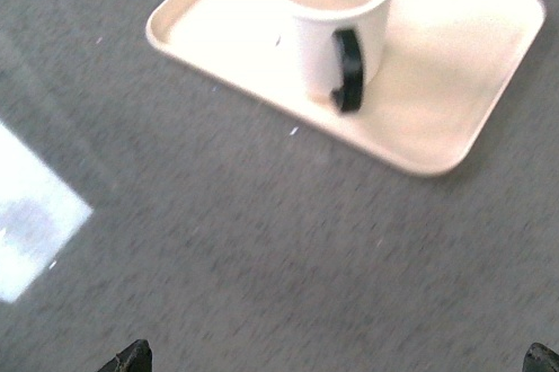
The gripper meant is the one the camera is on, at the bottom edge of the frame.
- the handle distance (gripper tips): 26 cm
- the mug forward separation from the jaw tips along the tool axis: 26 cm
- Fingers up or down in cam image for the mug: up
